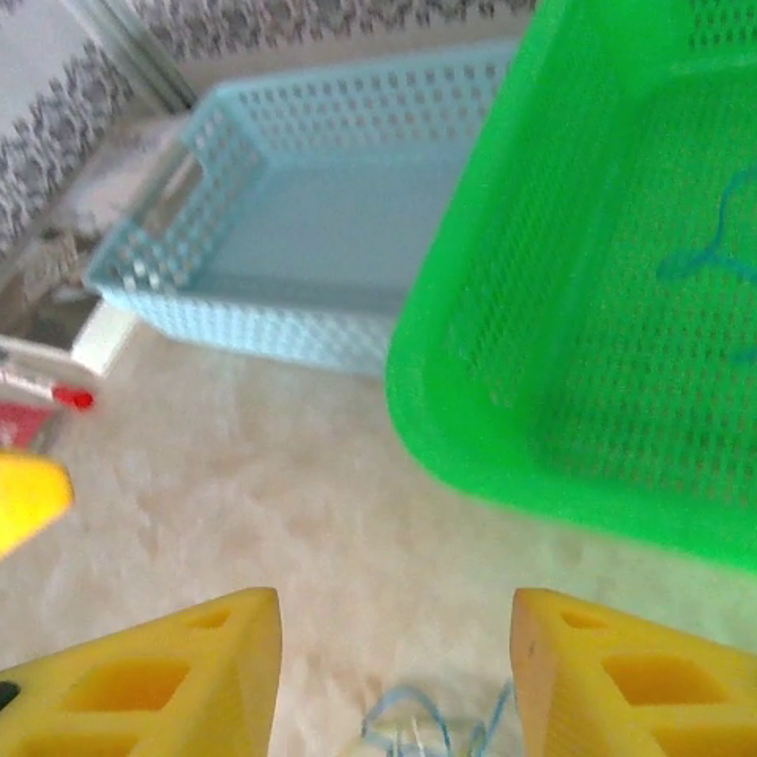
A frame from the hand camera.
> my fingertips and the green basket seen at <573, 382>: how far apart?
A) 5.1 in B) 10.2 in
B
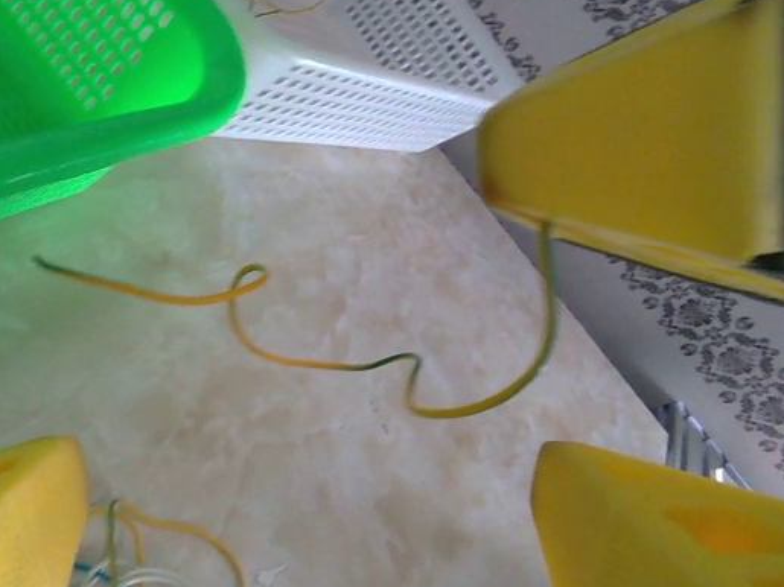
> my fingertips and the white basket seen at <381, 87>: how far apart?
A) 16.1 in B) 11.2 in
B
